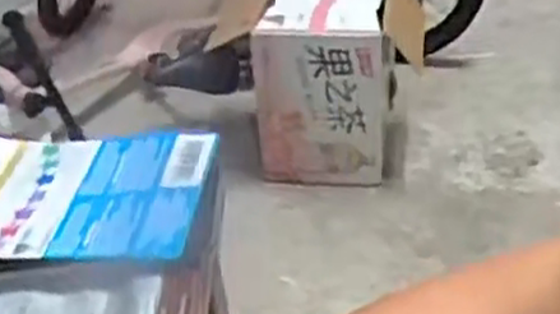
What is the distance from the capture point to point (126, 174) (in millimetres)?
555

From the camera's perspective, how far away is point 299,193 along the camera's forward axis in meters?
1.578

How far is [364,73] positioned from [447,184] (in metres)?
0.348

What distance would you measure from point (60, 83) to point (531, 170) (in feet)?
3.155

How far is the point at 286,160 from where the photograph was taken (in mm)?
1609

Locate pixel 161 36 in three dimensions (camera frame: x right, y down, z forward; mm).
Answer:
(-255, -259, 1923)

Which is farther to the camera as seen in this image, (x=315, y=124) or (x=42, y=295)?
(x=315, y=124)

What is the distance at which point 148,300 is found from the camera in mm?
481

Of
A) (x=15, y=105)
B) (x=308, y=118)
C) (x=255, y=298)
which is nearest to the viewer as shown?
(x=255, y=298)

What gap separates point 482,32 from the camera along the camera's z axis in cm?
193.8

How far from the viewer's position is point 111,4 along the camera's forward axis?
2345 millimetres

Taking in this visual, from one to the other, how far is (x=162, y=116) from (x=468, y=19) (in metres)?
0.679

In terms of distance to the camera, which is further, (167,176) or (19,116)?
(19,116)

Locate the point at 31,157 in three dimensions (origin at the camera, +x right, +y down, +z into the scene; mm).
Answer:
(-164, 0, 584)

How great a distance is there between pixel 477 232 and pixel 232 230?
41.8cm

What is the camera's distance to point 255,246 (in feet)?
4.810

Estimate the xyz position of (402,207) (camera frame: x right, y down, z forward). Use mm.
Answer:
(215, 89, 1583)

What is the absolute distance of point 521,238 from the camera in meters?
1.513

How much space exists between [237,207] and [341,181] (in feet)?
0.684

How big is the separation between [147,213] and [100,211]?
1.34 inches

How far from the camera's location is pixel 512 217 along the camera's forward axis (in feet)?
5.035

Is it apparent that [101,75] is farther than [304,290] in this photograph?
Yes

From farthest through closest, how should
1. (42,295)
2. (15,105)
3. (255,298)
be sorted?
1. (15,105)
2. (255,298)
3. (42,295)
